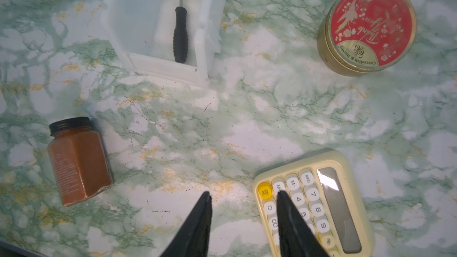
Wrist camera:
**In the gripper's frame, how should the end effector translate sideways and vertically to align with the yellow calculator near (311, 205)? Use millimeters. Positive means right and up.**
(91, -115)

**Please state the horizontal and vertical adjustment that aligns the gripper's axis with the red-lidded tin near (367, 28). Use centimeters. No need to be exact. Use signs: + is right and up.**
(15, 7)

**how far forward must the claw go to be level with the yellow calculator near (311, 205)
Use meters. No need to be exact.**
0.07

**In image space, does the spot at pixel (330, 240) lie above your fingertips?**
no

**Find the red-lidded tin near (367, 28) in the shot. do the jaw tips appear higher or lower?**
lower

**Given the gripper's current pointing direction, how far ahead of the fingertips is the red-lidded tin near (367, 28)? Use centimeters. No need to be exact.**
15

